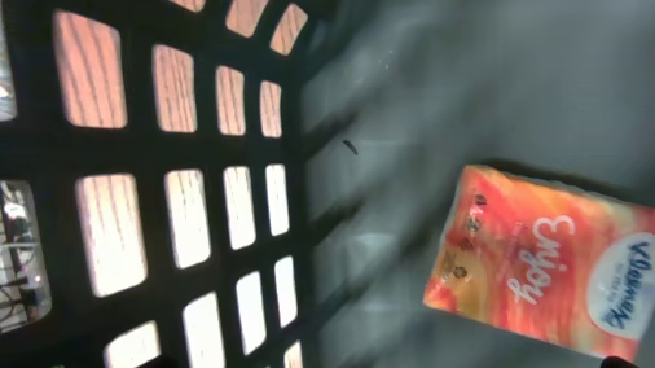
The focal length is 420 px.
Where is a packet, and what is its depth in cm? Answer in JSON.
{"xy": [554, 261], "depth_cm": 13.6}
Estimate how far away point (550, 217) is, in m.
0.14
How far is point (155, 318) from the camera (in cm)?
10.0
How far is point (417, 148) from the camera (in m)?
0.17
